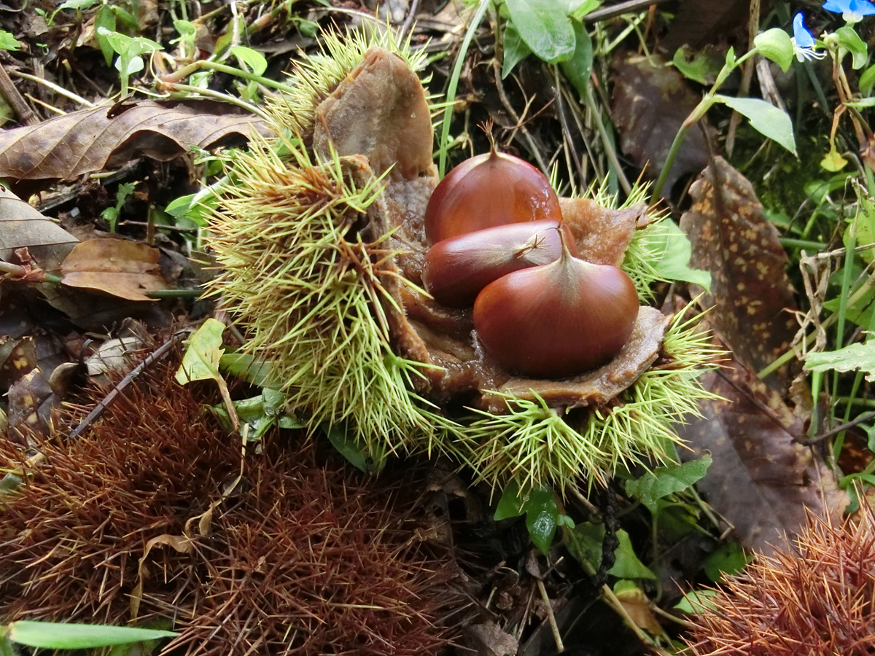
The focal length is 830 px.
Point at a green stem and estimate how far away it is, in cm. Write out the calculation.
Position in the image: (692, 122)
Opposite edges: (650, 202), (753, 48)
Apparent span = √((753 - 650)² + (202 - 48)²) = 185 px
Actual span ≈ 4.2 cm
Distance from the camera = focal length × actual span / apparent span = 830 × 4.2 / 185 = 18.8 cm
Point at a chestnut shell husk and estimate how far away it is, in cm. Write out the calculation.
Position in the image: (379, 313)
Opposite edges: (232, 156), (659, 460)
Apparent span = √((659 - 232)² + (460 - 156)²) = 524 px
Actual span ≈ 9.3 cm
Distance from the camera = focal length × actual span / apparent span = 830 × 9.3 / 524 = 14.7 cm
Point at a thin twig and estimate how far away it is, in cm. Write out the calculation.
Position in the image: (124, 384)
Opposite edges: (35, 455), (180, 332)
Apparent span = √((180 - 35)² + (455 - 332)²) = 190 px
Actual span ≈ 3.6 cm
Distance from the camera = focal length × actual span / apparent span = 830 × 3.6 / 190 = 15.7 cm
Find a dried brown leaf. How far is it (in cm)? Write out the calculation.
Position in the image: (740, 267)
Opposite edges: (714, 161), (780, 390)
Apparent span = √((780 - 714)² + (390 - 161)²) = 238 px
Actual span ≈ 5.9 cm
Distance from the camera = focal length × actual span / apparent span = 830 × 5.9 / 238 = 20.6 cm
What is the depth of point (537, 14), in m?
0.190
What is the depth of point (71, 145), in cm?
18.6
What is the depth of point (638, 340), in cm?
15.4
